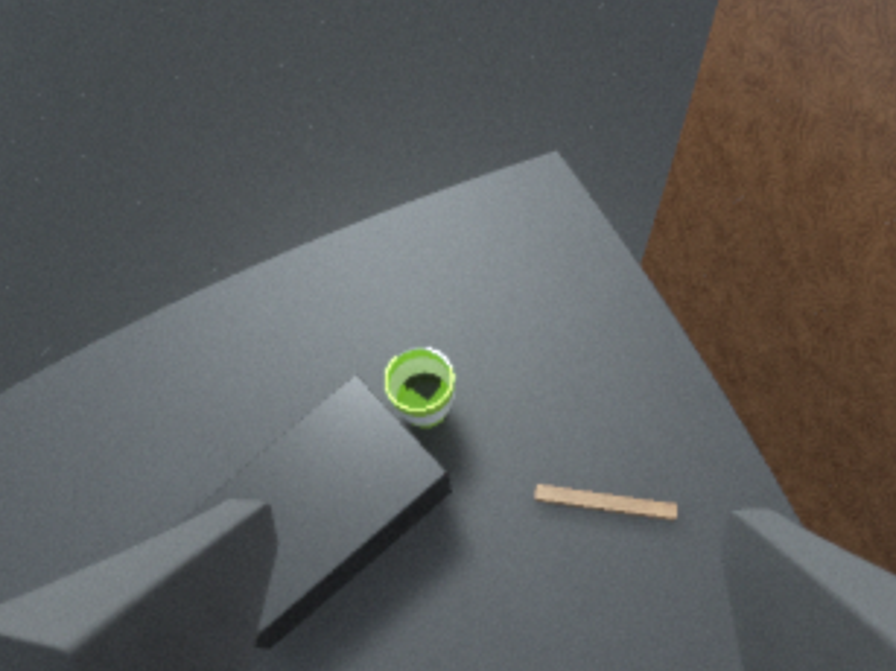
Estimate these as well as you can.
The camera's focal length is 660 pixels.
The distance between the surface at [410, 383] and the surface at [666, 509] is 0.218m.
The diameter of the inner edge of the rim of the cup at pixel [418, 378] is 0.047m.
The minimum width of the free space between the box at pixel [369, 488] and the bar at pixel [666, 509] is 0.062m.
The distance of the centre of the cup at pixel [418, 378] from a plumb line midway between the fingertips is 0.187m.
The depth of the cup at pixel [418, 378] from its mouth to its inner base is 0.047m.
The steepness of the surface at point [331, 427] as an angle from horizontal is 0°.
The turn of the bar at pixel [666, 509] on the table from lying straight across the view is 11°.
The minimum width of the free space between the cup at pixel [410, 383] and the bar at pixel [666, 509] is 0.085m.
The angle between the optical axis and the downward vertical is 29°.
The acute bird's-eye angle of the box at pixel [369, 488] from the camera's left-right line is 41°.
